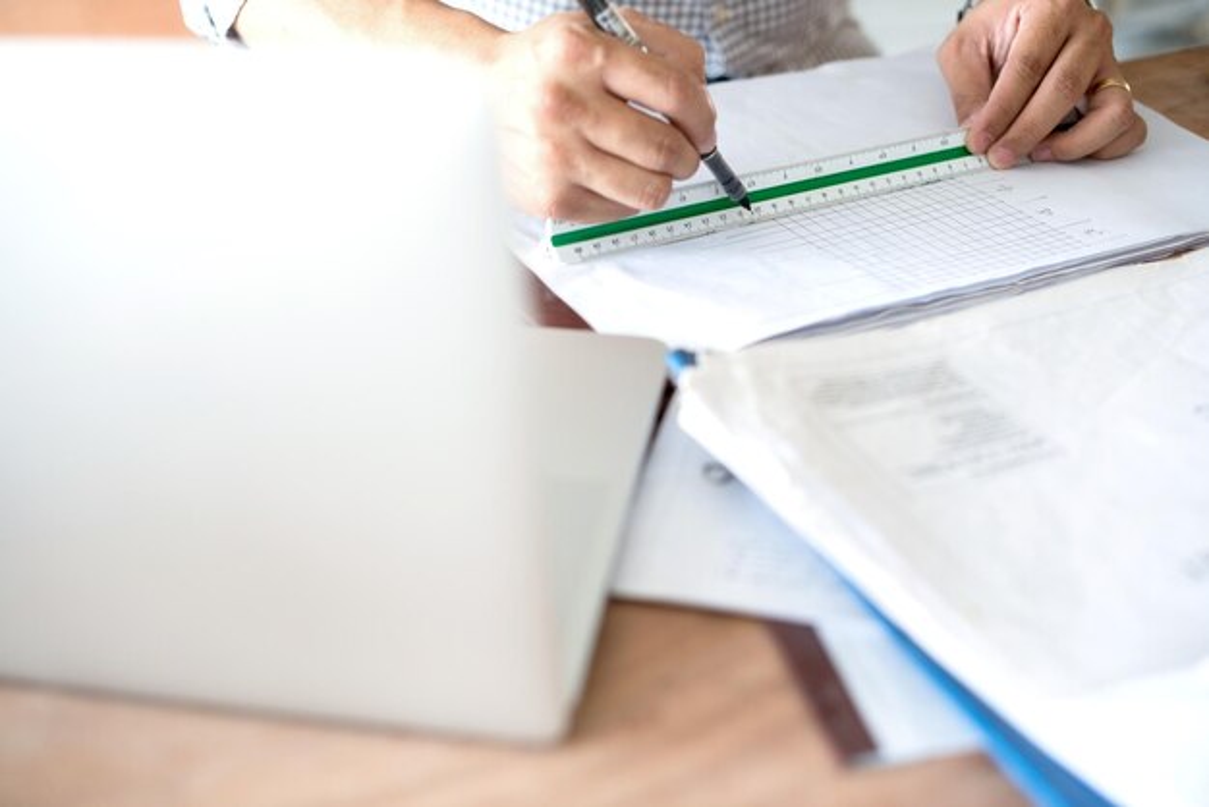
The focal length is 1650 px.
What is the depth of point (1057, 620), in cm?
60.8
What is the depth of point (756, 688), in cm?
61.2
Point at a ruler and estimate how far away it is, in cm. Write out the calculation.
Location: (773, 195)
Endpoints: (553, 246), (982, 157)
Size in the image = √((982 - 553)² + (246 - 157)²) = 438 px
Physical size ≈ 23.5 cm
Depth = focal length × physical size / size in the image = 1650 × 23.5 / 438 = 88.5 cm
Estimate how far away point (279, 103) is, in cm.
51.1
